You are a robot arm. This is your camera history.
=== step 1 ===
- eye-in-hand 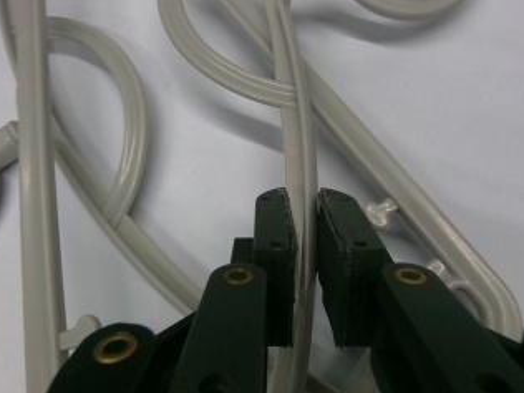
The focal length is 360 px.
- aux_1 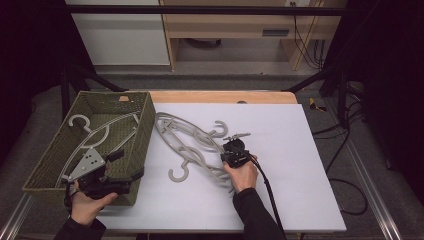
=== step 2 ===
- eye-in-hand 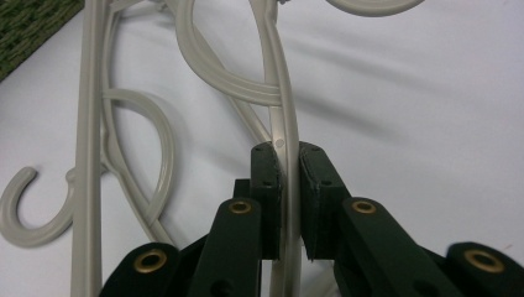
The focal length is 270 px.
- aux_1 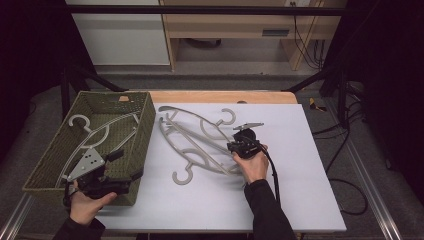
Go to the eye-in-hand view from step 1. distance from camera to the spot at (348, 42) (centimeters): 15.4
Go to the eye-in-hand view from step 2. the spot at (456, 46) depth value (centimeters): 19.8
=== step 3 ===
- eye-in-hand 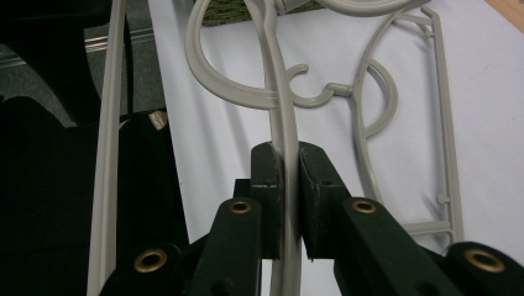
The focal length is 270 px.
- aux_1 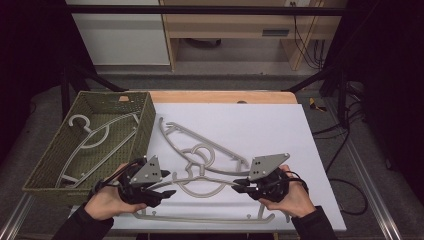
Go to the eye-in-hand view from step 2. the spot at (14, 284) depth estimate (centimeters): 16.8
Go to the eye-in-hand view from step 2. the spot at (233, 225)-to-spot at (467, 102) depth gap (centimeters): 11.4
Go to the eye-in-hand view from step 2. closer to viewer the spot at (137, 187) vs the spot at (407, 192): spot at (407, 192)
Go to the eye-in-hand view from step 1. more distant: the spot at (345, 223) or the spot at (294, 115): spot at (294, 115)
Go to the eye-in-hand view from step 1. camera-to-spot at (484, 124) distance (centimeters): 13.2
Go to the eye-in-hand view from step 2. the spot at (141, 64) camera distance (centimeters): 23.4
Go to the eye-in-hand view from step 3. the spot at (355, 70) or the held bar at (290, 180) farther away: spot at (355, 70)
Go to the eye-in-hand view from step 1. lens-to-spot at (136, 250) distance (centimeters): 11.9
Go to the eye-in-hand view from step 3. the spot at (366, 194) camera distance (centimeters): 25.9
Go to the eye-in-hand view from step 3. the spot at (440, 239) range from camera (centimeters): 24.0
